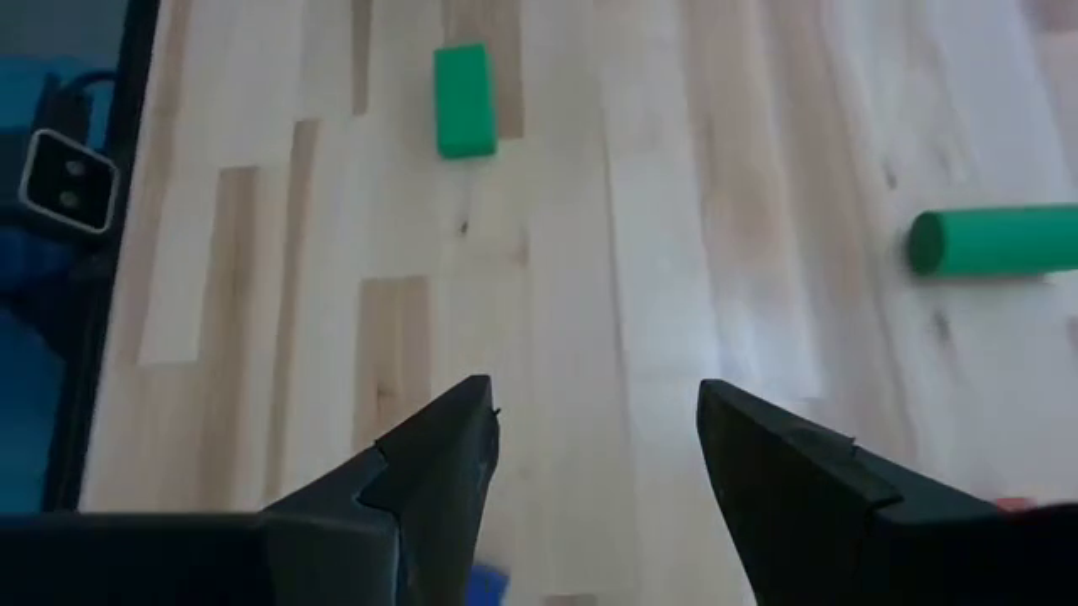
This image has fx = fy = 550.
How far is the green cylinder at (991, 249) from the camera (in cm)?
23.9
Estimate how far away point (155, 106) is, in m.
0.32
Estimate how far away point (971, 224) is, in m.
0.23
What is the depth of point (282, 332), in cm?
28.0
